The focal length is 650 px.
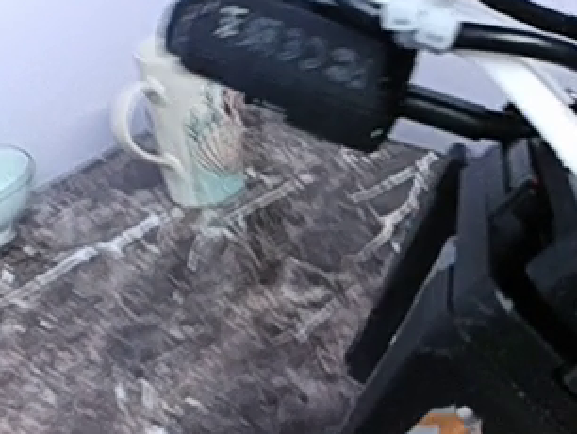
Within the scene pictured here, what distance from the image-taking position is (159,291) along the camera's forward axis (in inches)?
18.87

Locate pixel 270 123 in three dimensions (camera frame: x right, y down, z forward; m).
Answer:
(-0.020, -0.102, 0.712)

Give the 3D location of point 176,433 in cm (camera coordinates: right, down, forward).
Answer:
(-6.8, 12.6, 36.6)

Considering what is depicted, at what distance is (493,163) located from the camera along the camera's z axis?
0.141 meters

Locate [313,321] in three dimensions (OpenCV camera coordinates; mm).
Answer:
(17, 71, 439)

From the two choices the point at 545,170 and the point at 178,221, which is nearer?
the point at 545,170

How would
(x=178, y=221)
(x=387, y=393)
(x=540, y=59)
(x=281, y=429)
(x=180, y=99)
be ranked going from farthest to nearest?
1. (x=178, y=221)
2. (x=180, y=99)
3. (x=281, y=429)
4. (x=387, y=393)
5. (x=540, y=59)

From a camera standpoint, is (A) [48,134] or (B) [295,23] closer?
(B) [295,23]

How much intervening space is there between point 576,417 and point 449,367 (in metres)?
0.026

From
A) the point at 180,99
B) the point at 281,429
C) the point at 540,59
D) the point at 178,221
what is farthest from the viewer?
the point at 178,221

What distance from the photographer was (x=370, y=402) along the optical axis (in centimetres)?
13.2

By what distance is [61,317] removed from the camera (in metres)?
0.459

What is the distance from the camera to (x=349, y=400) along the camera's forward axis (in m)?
0.375

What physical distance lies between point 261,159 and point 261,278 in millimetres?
190

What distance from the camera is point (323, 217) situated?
0.544m

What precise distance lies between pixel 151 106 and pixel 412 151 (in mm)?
260

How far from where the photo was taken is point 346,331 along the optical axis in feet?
1.407

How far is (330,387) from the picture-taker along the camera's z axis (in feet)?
1.265

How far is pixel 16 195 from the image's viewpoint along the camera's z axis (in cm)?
51.9

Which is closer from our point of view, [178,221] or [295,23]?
[295,23]

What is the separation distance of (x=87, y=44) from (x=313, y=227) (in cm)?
32.8

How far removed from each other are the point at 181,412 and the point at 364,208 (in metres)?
0.251

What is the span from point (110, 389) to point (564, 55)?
36.5 cm
